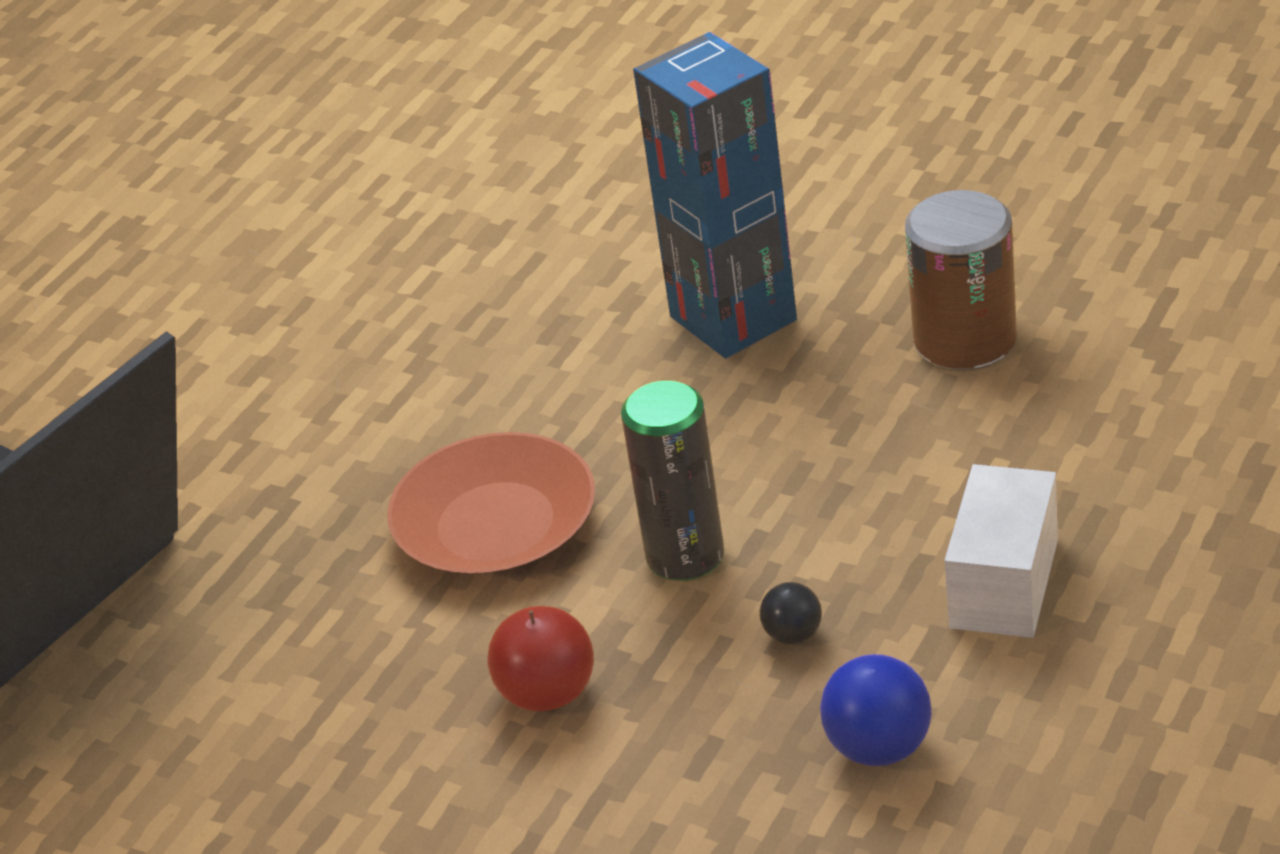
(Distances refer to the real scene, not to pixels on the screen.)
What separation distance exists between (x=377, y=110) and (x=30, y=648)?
0.667m

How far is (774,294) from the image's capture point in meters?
1.875

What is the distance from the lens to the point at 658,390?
5.403ft

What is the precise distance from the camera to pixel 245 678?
168.6cm

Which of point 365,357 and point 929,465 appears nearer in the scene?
point 929,465

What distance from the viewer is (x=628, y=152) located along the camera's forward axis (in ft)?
6.897

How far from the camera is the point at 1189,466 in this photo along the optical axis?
5.668ft

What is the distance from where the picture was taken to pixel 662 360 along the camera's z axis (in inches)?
74.30

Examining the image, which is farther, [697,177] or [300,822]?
[697,177]

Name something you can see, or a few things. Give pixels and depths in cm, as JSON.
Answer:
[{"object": "can", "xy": [673, 480], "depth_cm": 164.3}, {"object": "ball", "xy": [790, 613], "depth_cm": 162.0}]

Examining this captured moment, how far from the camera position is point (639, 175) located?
207.5 cm

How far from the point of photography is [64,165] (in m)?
2.195

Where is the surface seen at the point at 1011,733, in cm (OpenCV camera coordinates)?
(22.5, 18.6, 156.5)

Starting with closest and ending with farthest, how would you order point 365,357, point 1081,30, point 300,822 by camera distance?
1. point 300,822
2. point 365,357
3. point 1081,30

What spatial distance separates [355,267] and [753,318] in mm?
345

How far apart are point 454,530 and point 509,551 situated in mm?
47

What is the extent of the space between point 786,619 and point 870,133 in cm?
58.9

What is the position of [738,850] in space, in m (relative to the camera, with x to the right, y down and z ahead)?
(0.058, 0.250, 1.521)
